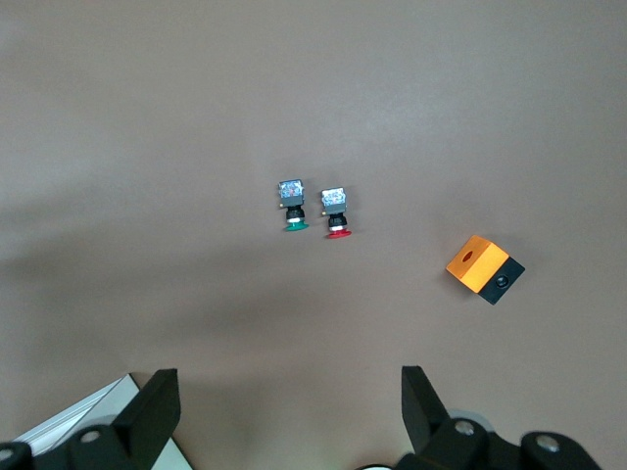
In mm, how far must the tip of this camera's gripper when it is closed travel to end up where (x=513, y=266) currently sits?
479

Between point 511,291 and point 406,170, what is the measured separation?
0.268m

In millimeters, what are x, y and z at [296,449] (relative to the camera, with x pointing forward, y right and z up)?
(695, -36, -394)

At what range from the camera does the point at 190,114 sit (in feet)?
1.966

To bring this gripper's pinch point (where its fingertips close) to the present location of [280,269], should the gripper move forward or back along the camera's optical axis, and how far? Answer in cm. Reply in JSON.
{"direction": "forward", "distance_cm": 47.3}

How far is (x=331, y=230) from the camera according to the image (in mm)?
593

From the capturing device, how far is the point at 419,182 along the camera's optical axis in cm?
60.2

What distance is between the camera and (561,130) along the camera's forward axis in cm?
57.8

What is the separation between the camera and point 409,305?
2.089 feet

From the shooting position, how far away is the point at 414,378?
0.447 ft

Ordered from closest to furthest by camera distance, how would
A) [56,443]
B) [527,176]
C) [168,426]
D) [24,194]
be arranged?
[168,426]
[56,443]
[527,176]
[24,194]

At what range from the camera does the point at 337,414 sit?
2.226 ft

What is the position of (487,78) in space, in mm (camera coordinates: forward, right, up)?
(570, 260, 239)

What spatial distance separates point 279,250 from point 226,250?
8.9 cm

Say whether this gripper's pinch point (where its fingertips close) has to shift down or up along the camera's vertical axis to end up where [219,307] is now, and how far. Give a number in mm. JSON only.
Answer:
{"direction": "down", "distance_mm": 63}

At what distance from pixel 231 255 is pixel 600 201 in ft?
1.962

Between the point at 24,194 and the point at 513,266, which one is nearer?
the point at 513,266

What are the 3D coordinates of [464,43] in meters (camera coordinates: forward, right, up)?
(0.563, 0.223, 0.289)

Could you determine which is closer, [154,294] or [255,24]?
[255,24]

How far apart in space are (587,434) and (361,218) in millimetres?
556

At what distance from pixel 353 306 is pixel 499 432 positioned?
35.2 cm

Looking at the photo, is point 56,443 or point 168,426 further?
point 56,443

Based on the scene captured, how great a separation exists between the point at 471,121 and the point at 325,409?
1.789 feet

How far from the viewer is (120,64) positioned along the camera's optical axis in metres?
0.591

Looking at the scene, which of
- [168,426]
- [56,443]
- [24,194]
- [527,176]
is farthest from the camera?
[24,194]

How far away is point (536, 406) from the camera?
0.659 metres

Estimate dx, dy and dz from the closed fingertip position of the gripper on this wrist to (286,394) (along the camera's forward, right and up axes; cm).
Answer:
(51.2, -4.1, -22.2)
